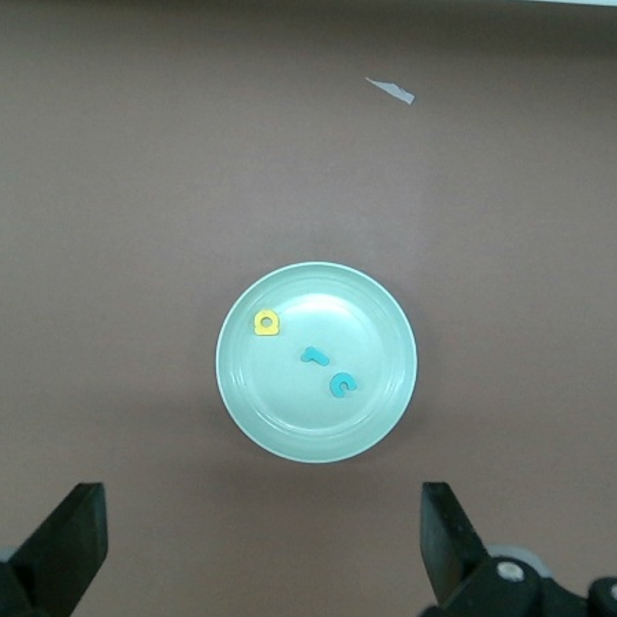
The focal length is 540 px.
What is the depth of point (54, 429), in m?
0.55
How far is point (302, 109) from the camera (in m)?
0.56
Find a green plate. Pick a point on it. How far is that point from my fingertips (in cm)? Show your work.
Where the fingertips would meet: pixel (265, 494), depth ≈ 16.4 cm
Green plate: pixel (320, 389), depth ≈ 54.3 cm
Ahead = object depth - fingertip depth = 54.3 - 16.4 = 37.9 cm
Right of the fingertips ≈ 3.2 cm
Down from the fingertips ≈ 3.6 cm
Total distance = √(ahead² + right² + down²) = √(37.9² + 3.2² + 3.6²) = 38.2 cm
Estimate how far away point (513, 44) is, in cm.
55.9
